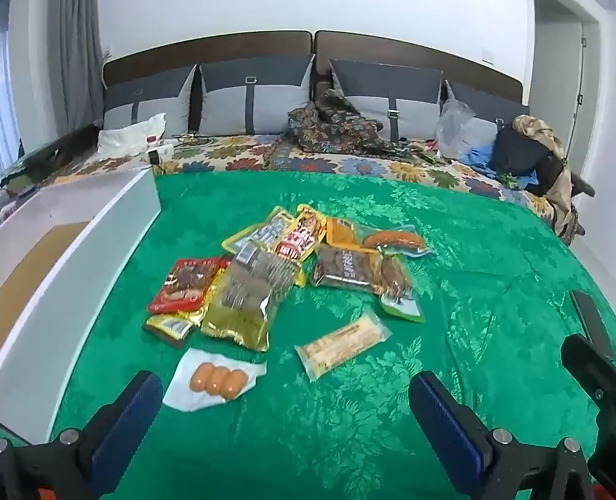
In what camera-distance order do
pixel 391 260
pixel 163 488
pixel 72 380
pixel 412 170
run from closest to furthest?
1. pixel 163 488
2. pixel 72 380
3. pixel 391 260
4. pixel 412 170

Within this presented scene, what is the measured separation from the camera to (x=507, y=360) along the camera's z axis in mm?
281

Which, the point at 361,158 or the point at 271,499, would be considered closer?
the point at 271,499

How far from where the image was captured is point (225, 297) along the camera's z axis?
28.7cm

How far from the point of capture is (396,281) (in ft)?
1.172

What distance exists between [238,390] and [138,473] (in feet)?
0.414

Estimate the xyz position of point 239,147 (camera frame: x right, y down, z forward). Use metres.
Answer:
(-0.271, -0.430, 1.135)

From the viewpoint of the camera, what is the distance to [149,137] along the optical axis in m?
1.072

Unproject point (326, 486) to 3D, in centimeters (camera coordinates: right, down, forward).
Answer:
(2.0, 18.7, 17.8)

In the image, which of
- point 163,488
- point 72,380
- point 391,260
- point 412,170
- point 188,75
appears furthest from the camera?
point 188,75

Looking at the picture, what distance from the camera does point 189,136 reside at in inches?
48.28

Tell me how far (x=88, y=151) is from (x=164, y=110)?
22.19 inches

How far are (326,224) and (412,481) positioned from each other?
1.217 ft

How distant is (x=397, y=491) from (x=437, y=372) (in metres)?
0.134

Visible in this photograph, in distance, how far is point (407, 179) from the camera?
922 mm

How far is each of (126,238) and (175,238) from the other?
8.5 cm

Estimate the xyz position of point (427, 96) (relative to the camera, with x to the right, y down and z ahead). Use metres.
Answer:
(0.594, -0.772, 1.221)

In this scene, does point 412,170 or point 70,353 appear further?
point 412,170

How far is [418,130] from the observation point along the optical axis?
1.253m

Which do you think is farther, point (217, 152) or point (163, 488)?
point (217, 152)

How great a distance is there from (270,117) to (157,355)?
121.7 cm

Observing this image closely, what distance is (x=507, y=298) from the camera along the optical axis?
1.214ft

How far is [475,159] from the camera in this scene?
3.976ft
